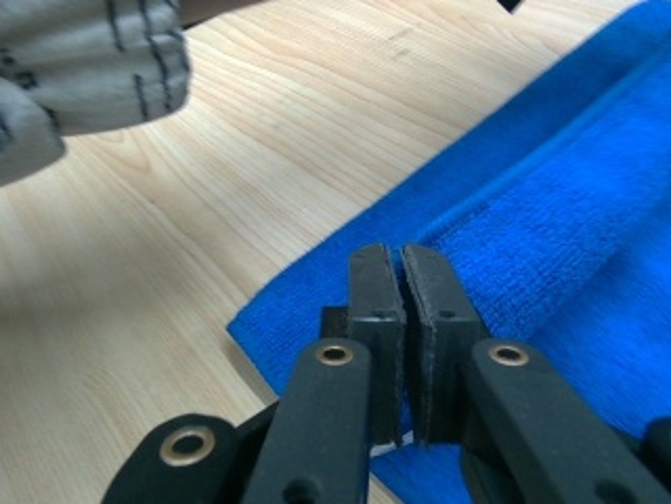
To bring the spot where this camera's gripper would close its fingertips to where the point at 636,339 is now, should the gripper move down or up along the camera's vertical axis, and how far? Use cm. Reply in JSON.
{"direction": "down", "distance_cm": 2.3}

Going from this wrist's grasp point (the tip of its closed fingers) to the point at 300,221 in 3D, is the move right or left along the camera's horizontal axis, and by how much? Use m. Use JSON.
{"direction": "left", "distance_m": 0.029}

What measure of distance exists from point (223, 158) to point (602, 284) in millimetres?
195

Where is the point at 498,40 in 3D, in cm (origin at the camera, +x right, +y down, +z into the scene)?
(10.6, -13.7, 29.1)

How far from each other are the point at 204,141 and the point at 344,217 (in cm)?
10.8

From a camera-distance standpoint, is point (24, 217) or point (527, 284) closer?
point (527, 284)

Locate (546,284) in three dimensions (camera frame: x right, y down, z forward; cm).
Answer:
(5.7, 0.9, 12.2)

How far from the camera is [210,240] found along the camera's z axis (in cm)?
21.5

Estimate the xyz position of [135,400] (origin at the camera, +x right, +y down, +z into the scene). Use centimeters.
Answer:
(-7.3, 5.4, 16.9)

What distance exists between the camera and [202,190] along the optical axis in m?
0.239

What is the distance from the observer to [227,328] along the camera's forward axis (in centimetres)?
17.6

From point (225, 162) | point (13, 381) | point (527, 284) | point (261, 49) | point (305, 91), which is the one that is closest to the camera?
point (527, 284)

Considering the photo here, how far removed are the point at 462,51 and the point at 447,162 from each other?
4.40 inches

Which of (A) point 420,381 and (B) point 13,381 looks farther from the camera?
(B) point 13,381

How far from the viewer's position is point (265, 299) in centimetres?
18.1

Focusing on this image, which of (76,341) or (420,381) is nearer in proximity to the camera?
(420,381)

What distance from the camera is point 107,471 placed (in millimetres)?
155

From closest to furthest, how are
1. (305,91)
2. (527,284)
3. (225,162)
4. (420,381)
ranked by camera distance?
(420,381), (527,284), (225,162), (305,91)

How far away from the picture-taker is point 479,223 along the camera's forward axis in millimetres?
143

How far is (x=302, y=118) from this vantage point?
26.7 cm

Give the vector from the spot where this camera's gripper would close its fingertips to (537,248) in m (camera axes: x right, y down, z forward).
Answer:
(0.046, -0.007, 0.019)

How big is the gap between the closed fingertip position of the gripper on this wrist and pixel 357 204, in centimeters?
10.8

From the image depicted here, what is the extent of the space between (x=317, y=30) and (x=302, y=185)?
0.547 feet

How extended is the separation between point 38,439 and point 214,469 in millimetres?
151

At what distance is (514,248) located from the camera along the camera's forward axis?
0.131 meters

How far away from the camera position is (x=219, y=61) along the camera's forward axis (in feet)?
1.071

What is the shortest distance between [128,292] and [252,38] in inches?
8.93
